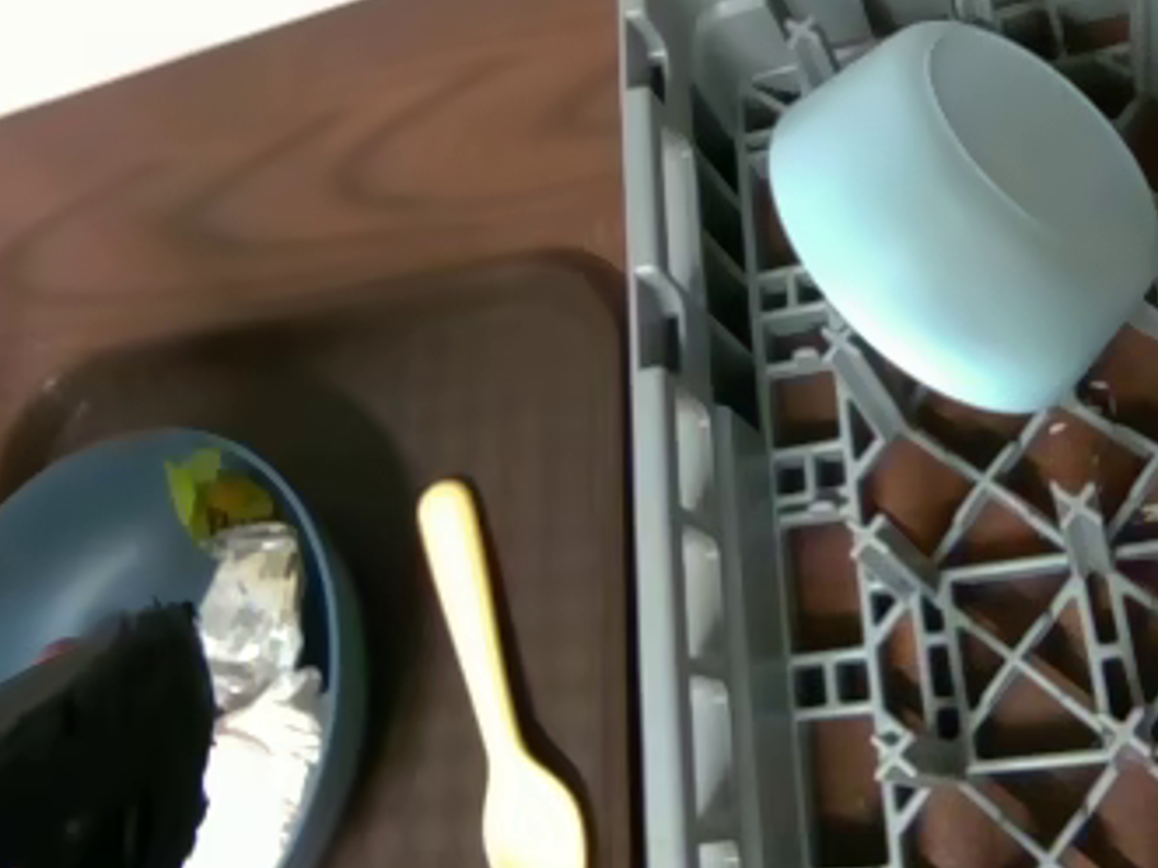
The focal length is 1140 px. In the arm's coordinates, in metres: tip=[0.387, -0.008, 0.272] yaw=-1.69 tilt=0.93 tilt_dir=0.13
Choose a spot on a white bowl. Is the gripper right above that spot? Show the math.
White bowl: pixel (963, 215)
Spot straight below the gripper: (1047, 802)
Error right in the image ~ 0.004 m
Error up in the image ~ 0.137 m
Image right, in the arm's axes = (cos(yaw), sin(yaw)) = (cos(-1.69), sin(-1.69)) = (-0.119, -0.993)
Image up, in the arm's axes = (-sin(yaw), cos(yaw)) = (0.993, -0.119)
Move = error right * image right + error up * image up = 0.004 * (-0.119, -0.993) + 0.137 * (0.993, -0.119) = (0.136, -0.020) m
Target = tip + move = (0.387, -0.008) + (0.136, -0.020) = (0.523, -0.028) m
Length of the move = sqrt(0.136**2 + (-0.020)**2) = 0.137 m
Lined up (within 0.02 m)? 0.137 >= 0.02, so no
